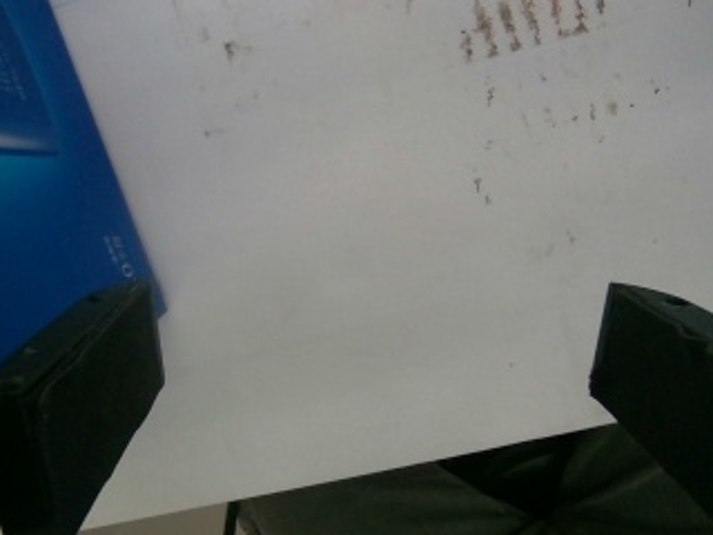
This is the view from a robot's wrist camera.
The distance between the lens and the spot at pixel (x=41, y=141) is 190 millimetres.
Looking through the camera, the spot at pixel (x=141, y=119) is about 244 millimetres away.
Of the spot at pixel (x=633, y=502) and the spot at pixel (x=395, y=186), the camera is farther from the spot at pixel (x=633, y=502).
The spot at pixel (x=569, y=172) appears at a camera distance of 262 millimetres.
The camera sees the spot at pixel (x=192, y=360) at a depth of 281 millimetres.
